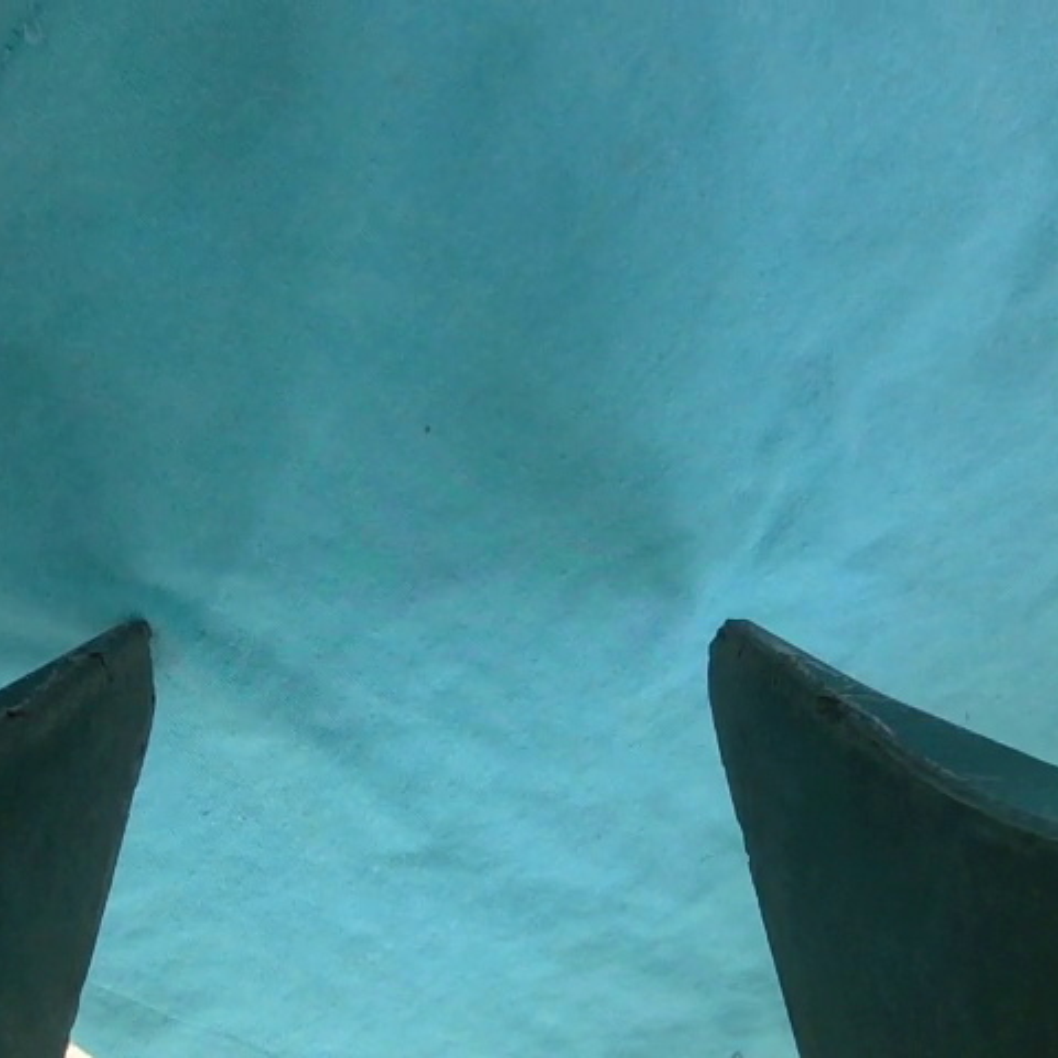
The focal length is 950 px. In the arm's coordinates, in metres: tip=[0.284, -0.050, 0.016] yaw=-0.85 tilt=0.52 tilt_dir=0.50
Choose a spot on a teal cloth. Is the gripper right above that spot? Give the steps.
Teal cloth: at (455, 342)
Spot straight below the gripper: (422, 627)
Offset right in the picture ≈ 0.005 m
Offset up in the picture ≈ 0.047 m
Picture right, in the arm's axes = (cos(yaw), sin(yaw)) = (cos(-0.85), sin(-0.85)) = (0.660, -0.751)
Picture up, in the arm's axes = (-sin(yaw), cos(yaw)) = (0.751, 0.660)
Move = offset right * picture right + offset up * picture up = 0.005 * (0.660, -0.751) + 0.047 * (0.751, 0.660) = (0.039, 0.027) m
Target = tip + move = (0.284, -0.050) + (0.039, 0.027) = (0.323, -0.023) m
Distance to move = sqrt(0.039^2 + 0.027^2) = 0.047 m
Lined up (within 0.02 m)? 0.047 >= 0.02, so no
